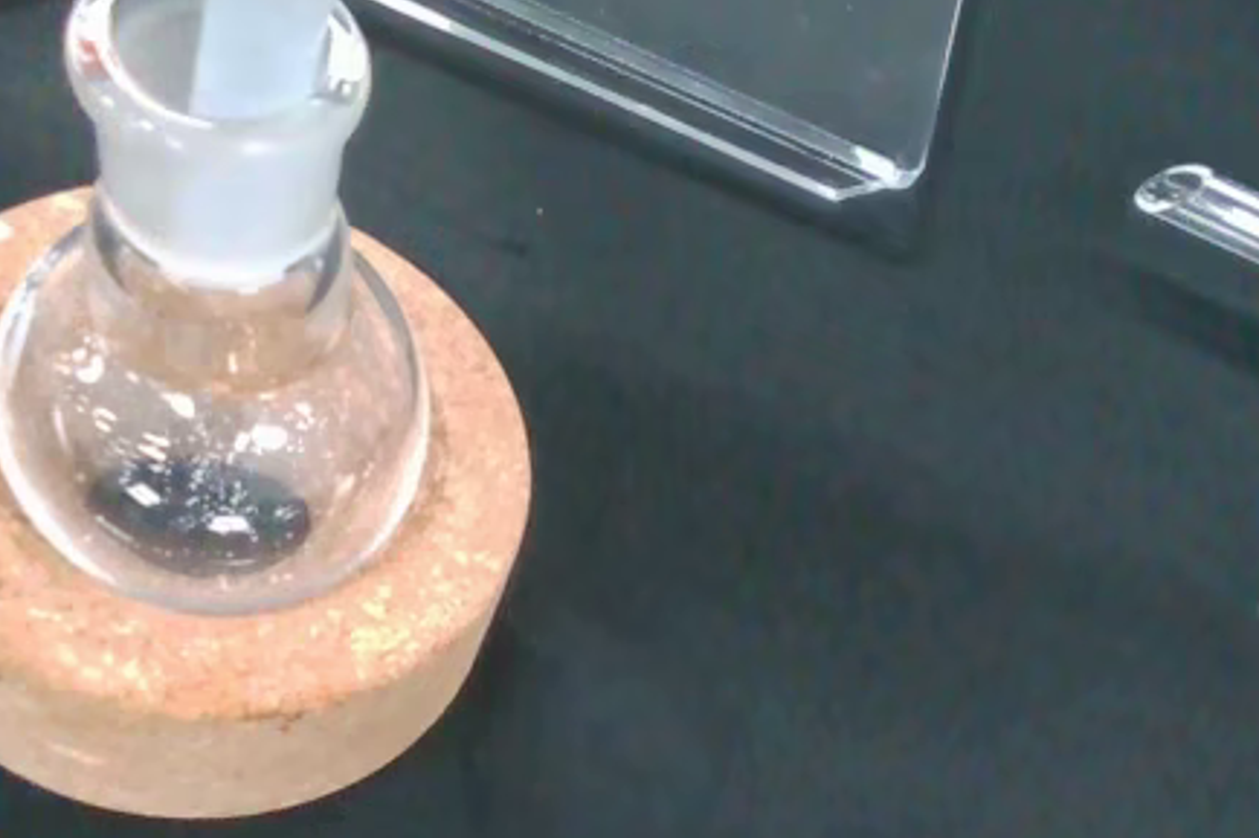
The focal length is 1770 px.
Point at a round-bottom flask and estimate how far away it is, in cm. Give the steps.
Pixel: (204, 369)
Endpoints: (54, 248), (410, 331)
Span in pixels = sqrt((410 - 54)^2 + (331 - 248)^2) = 366 px
Real span: about 4.0 cm
Distance from the camera = focal length * real span / span in pixels = 1770 * 4.0 / 366 = 19.3 cm
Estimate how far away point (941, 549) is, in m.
0.283
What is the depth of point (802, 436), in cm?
28.4
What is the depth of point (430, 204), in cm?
28.1
